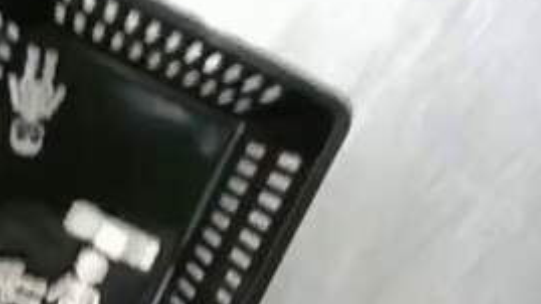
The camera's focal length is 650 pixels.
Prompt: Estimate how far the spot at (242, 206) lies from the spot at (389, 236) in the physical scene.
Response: 7.6 cm.

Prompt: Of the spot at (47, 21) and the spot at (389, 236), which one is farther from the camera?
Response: The spot at (389, 236).

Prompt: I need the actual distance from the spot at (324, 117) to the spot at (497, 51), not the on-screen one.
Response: 10.6 cm.

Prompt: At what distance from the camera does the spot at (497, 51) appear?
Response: 27.8 cm.

